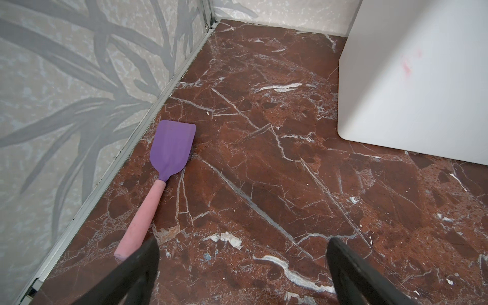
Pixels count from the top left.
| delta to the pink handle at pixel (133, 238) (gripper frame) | left by 5.5 inches, down by 4.1 inches and forward by 3.6 inches |
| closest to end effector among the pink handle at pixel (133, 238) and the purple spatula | the pink handle |
